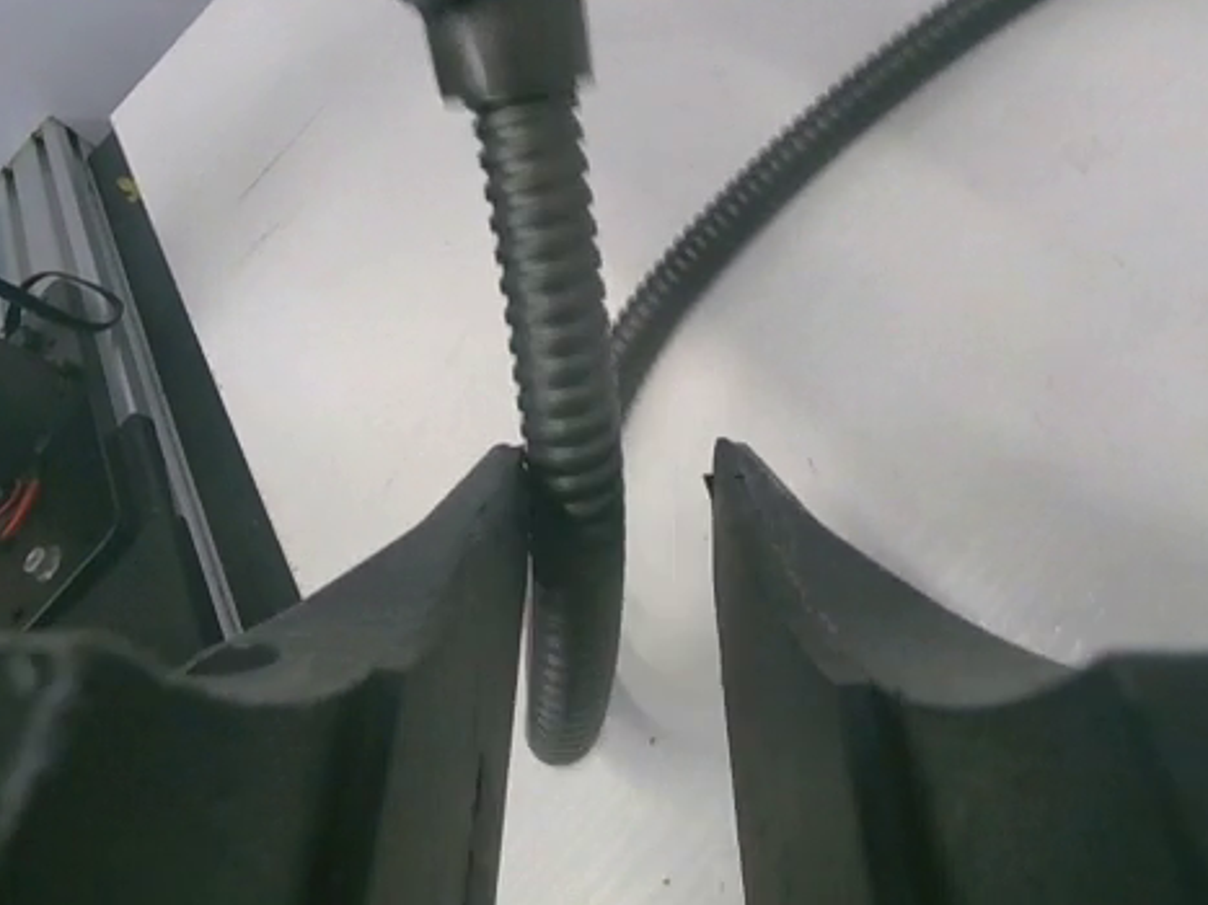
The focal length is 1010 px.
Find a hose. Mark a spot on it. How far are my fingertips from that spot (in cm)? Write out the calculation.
Where the fingertips would meet: at (624, 466), depth ~ 14.9 cm
Hose: at (531, 140), depth ~ 11.9 cm
Ahead = object depth - fingertip depth = 11.9 - 14.9 = -3.0 cm
Right of the fingertips ~ -1.1 cm
Down from the fingertips ~ -4.2 cm
Straight-line distance = sqrt(ahead**2 + right**2 + down**2) = sqrt((-3.0)**2 + (-1.1)**2 + (-4.2)**2) = 5.3 cm
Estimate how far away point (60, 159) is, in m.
0.610
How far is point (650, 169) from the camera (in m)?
0.306
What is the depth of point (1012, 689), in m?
0.063
